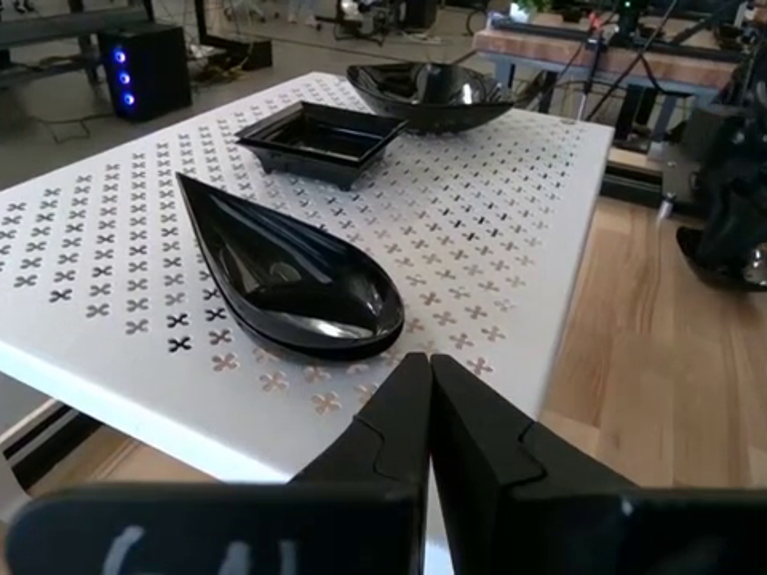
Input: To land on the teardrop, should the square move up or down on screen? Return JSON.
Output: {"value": "down"}
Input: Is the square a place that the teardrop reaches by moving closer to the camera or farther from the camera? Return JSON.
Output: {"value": "farther"}
